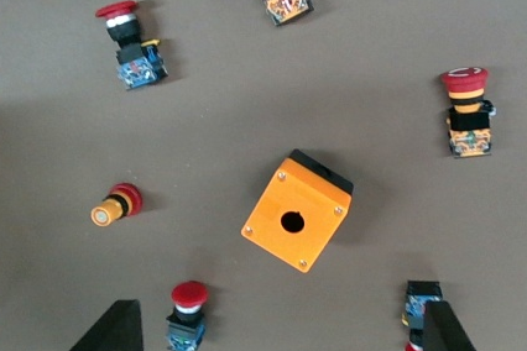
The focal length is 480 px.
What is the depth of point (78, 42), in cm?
48.0
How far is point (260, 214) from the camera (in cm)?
43.1
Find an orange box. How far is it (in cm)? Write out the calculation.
Pixel: (297, 210)
Endpoints: (272, 255), (327, 168)
Apparent size = sqrt((327 - 272)^2 + (255 - 168)^2) = 103 px
Actual size: about 9.6 cm
Depth = focal length * actual size / apparent size = 480 * 9.6 / 103 = 44.7 cm
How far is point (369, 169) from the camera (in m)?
0.469
